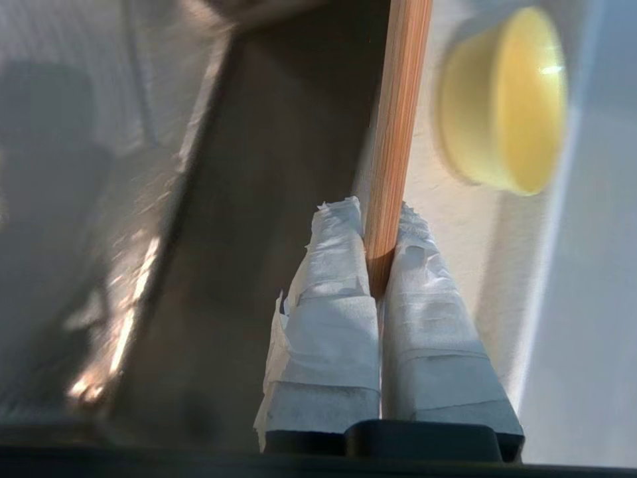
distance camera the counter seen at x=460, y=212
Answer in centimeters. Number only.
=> 32.7
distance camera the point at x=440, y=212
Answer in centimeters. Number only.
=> 31.2
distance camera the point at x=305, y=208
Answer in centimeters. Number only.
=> 28.9
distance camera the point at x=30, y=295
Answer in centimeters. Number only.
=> 32.8
